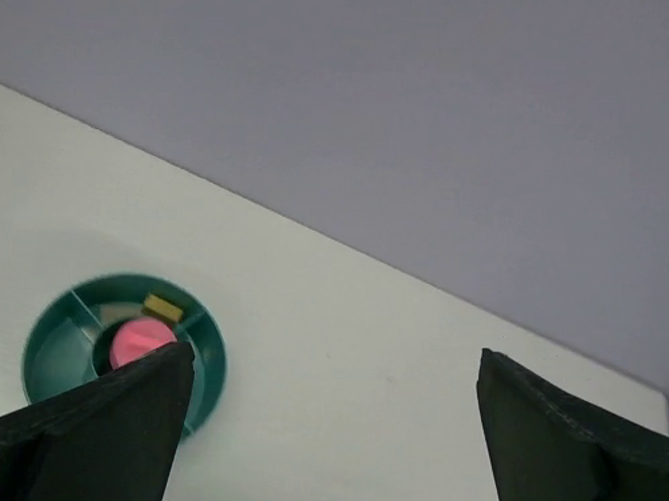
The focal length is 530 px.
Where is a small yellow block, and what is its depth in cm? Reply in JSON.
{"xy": [159, 307], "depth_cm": 46.2}
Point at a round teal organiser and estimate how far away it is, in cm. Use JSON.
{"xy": [69, 340], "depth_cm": 42.7}
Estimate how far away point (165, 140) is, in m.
0.549
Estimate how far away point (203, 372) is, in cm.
44.5
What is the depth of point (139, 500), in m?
0.115
